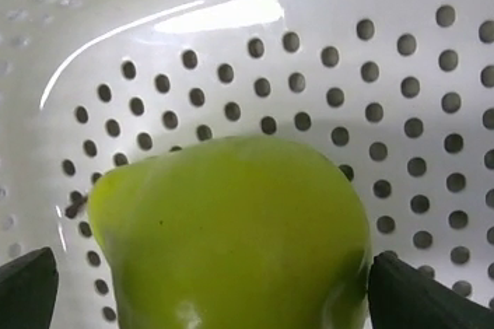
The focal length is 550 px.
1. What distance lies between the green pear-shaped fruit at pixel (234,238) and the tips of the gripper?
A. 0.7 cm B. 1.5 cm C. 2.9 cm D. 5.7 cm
C. 2.9 cm
